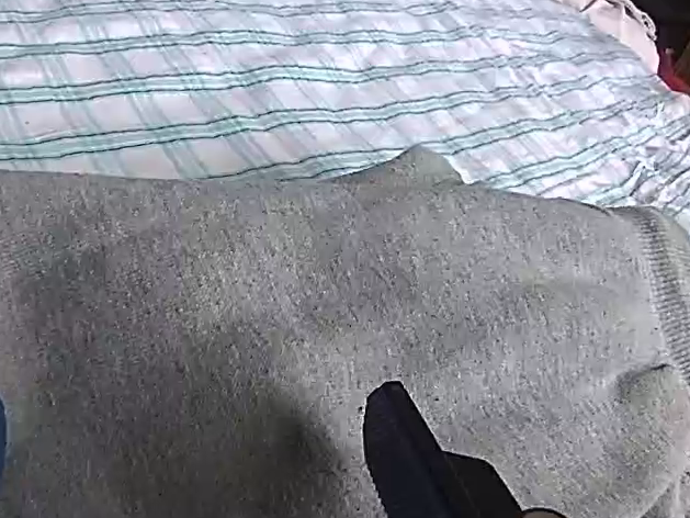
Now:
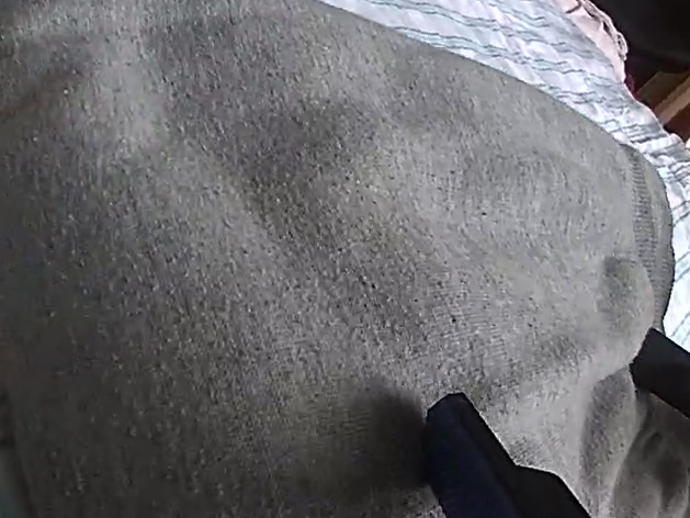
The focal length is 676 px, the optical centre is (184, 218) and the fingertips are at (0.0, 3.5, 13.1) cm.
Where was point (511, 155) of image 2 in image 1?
[467, 317]
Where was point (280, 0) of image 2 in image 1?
[160, 206]
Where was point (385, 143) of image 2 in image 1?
[285, 370]
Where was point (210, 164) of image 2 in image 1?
[79, 444]
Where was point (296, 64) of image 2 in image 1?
[178, 290]
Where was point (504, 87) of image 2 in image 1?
[463, 215]
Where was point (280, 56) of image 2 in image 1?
[158, 284]
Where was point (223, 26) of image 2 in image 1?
[94, 261]
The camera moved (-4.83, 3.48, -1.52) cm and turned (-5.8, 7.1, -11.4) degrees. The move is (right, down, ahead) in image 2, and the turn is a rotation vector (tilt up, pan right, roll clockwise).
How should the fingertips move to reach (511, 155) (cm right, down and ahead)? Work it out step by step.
Same point in image 1: (467, 317)
Lens distortion: too large to triangulate
Estimated depth ≈ 17.2 cm
Right of the camera ≈ 9.1 cm
Down from the camera ≈ -1.7 cm
From the fingertips = (right, down, depth) - fingertips = (9.1, -1.7, 17.2) - (0.0, 3.5, 13.1) = (9.1, -5.2, 4.1) cm
Would closing now pinch that exact spot? no
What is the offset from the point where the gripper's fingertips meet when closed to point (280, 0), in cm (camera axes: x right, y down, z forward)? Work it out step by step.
Same point in image 1: (160, 206)
Lens distortion: small
Corrected for the turn = (160, 206) rotated by (5.8, -7.1, 11.4) degrees = (85, 124)
Disparity in x = 85 - 280 = -195 px
Pixels from centre = 85 - 184 = -99 px
Depth = (focal length * move right - pixels from centre * move ahead) / disparity = (676 * (-4.83) - (-99) * (-1.52)) / (-195) = (-3265.08 - 150.48) / (-195) = -3415.56 / (-195) = 17.5 cm
Right of the camera ≈ 2.6 cm
Down from the camera ≈ -5.9 cm
From the fingertips = (right, down, depth) - fingertips = (2.6, -5.9, 17.5) - (0.0, 3.5, 13.1) = (2.6, -9.4, 4.4) cm
Would closing now pinch that exact spot? no
